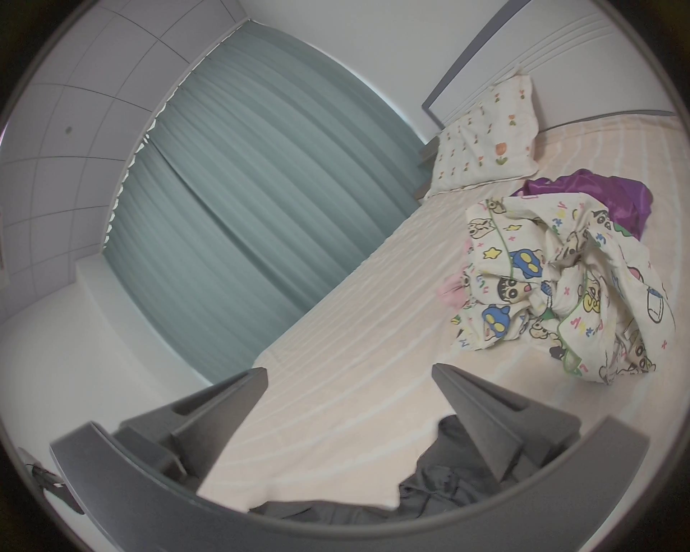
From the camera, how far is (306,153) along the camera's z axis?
1.201 meters

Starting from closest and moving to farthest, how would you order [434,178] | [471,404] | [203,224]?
[471,404] → [434,178] → [203,224]

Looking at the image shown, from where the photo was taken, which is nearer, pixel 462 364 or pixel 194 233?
pixel 462 364

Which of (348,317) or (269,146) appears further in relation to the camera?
(269,146)

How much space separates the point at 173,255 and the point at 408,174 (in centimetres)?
223.0

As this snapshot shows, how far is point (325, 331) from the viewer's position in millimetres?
706

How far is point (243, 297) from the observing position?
1506 mm

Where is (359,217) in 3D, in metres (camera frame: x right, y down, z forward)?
(0.112, -0.435, 1.352)

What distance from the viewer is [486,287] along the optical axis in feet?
0.621

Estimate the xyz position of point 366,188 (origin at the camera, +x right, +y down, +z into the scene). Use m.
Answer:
(0.159, -0.645, 1.294)

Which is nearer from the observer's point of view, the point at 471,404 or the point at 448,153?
the point at 471,404

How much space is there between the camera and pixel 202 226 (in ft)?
4.346

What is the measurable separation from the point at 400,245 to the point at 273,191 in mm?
1045

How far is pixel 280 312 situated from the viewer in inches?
60.12

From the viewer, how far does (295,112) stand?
1099mm

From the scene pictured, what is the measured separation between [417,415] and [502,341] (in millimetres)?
154

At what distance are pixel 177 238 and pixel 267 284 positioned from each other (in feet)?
3.317

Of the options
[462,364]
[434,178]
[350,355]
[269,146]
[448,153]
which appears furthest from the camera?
[269,146]

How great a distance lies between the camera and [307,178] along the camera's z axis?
4.127ft

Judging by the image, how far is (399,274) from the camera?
599 mm

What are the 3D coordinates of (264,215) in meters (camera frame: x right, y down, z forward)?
(-0.616, -0.464, 1.324)

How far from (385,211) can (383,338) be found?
3.774 ft

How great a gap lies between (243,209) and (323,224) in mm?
656
